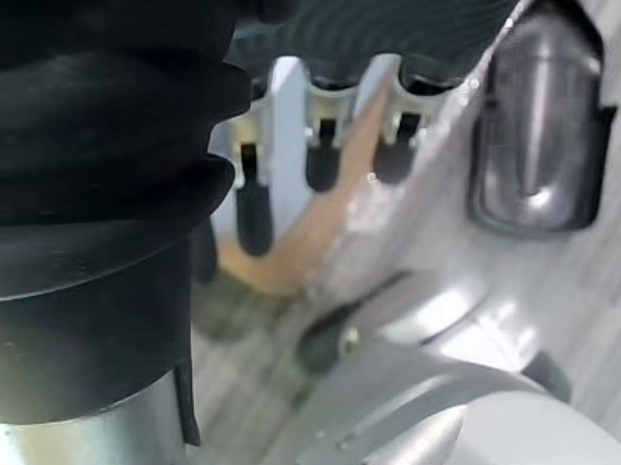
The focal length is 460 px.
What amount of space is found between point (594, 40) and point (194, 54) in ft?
2.093

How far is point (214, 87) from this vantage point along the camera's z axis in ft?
0.214

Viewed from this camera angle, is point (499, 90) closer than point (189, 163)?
No

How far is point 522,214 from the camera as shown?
55.2 centimetres

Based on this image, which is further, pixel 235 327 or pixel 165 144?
pixel 235 327

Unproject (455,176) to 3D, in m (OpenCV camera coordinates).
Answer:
(0.171, -0.067, 0.572)

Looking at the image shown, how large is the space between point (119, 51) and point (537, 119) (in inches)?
22.86

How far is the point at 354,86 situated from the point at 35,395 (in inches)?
4.34

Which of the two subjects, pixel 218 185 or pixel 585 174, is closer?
pixel 218 185

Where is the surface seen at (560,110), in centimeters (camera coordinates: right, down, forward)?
(28.0, -13.8, 55.4)

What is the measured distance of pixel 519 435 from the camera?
0.524ft

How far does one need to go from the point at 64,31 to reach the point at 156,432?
6.8 centimetres

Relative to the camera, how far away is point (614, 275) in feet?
1.884

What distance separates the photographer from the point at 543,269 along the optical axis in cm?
57.6

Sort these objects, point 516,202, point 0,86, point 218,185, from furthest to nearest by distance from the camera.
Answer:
point 516,202 > point 218,185 > point 0,86

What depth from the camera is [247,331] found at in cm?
58.1

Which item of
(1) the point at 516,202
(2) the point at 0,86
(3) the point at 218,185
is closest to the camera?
(2) the point at 0,86

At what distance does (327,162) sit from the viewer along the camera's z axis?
195 mm

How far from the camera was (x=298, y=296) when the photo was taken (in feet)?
1.883

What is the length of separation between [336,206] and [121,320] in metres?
0.501

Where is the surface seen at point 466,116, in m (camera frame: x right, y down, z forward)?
(0.184, -0.138, 0.573)

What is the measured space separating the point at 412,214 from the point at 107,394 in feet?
1.715

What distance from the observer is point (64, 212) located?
0.058 metres
